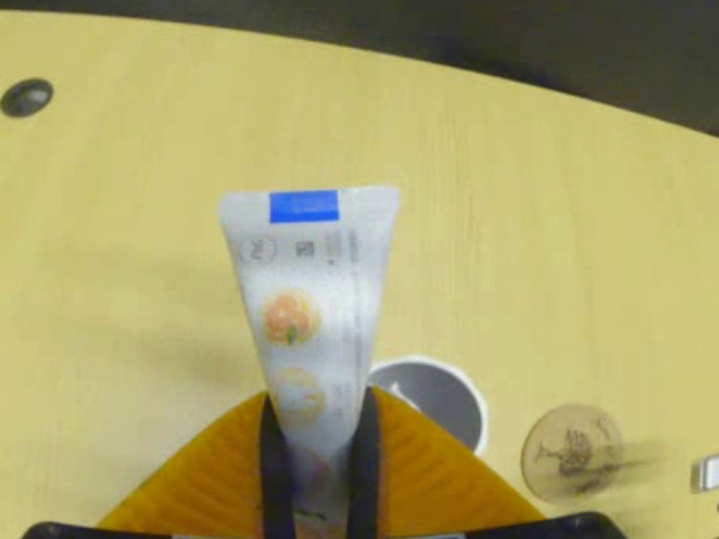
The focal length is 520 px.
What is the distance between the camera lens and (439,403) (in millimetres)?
294

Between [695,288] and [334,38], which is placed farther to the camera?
[334,38]

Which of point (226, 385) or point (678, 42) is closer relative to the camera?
point (226, 385)

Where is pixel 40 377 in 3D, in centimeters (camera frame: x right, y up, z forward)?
(-23.5, -10.5, 32.1)

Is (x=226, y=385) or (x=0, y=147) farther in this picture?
(x=0, y=147)

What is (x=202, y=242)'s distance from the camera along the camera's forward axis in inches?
15.93

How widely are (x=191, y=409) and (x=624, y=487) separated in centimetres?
36.1

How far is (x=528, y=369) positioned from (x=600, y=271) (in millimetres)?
143

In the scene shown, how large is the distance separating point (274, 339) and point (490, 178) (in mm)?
419

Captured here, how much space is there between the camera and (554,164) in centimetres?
51.8

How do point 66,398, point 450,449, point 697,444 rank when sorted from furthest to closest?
point 697,444
point 66,398
point 450,449

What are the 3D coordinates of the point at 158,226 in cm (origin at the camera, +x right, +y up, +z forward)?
(-17.1, 3.7, 40.4)

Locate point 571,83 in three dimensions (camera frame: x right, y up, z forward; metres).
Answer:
(0.285, 0.262, 0.578)

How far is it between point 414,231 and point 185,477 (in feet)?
1.215

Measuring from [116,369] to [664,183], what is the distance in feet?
2.036

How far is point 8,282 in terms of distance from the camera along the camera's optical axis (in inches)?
13.88

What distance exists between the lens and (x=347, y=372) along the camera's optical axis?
0.125 m

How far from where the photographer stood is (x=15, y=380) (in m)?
0.317

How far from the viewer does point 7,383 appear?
12.41 inches

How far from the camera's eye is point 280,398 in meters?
0.126

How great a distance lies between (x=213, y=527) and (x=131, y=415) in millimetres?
280

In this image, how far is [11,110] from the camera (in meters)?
0.427

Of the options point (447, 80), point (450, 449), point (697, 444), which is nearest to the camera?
point (450, 449)
